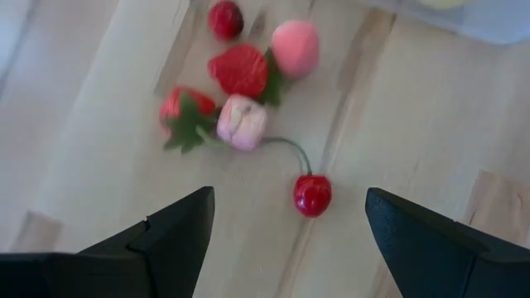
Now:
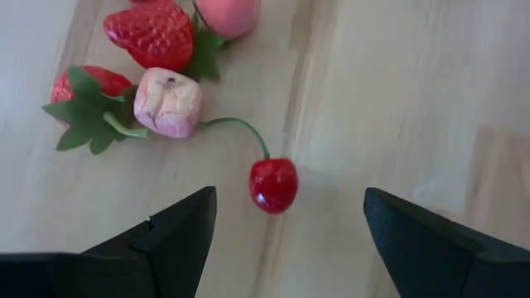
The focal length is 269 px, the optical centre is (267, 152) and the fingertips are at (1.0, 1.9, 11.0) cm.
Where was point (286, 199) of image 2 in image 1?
[321, 208]
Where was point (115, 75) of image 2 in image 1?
[208, 100]
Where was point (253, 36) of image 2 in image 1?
[310, 77]
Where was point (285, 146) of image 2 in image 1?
[323, 165]
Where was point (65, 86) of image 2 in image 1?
[175, 106]
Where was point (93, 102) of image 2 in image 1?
[190, 117]
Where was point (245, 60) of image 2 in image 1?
[301, 93]
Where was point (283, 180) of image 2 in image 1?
[320, 193]
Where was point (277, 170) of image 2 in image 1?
[317, 184]
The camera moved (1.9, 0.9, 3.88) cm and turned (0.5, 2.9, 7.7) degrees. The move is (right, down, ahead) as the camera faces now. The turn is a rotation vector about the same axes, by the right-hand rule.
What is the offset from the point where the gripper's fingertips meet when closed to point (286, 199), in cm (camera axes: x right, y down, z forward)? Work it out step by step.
Match in image 1: (321, 208)
Lens distortion: small
With the camera's turn undone = (321, 208) rotated by (-0.5, -2.9, -7.7) degrees = (314, 203)
Shift in x = 314 - 286 = 28 px
Pixels from centre = 314 - 267 = 47 px
Depth = (focal length · move right - pixels from centre · move ahead) / shift = (269 · 1.9 - 47 · 3.88) / 28 = (511.1 - 182.36) / 28 = 328.74 / 28 = 11.7 cm
Right of the camera = (x - centre x) · depth / focal length = (286 - 267) · 11.7 / 269 = 0.8 cm
Down from the camera = (y - centre y) · depth / focal length = (199 - 152) · 11.7 / 269 = 2.0 cm
Offset = (right, down, depth) - fingertips = (0.8, 2.0, 11.7) - (1.0, 1.9, 11.0) = (-0.2, 0.1, 0.7) cm
Would the fingertips close on that exact spot? maybe
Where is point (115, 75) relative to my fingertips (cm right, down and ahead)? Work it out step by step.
Match in image 1: (208, 100)
Lens distortion: small
With the camera's turn undone = (208, 100) rotated by (-0.5, -2.9, -7.7) degrees = (187, 111)
Shift in x = 187 - 115 = 72 px
Pixels from centre = 187 - 267 = -80 px
Depth = (focal length · move right - pixels from centre · move ahead) / shift = (269 · 1.9 - (-80) · 3.88) / 72 = (511.1 - (-310.4)) / 72 = 821.5 / 72 = 11.4 cm
Right of the camera = (x - centre x) · depth / focal length = (115 - 267) · 11.4 / 269 = -6.4 cm
Down from the camera = (y - centre y) · depth / focal length = (75 - 152) · 11.4 / 269 = -3.3 cm
Offset = (right, down, depth) - fingertips = (-6.4, -3.3, 11.4) - (1.0, 1.9, 11.0) = (-7.4, -5.2, 0.4) cm
Would the fingertips close on that exact spot? no
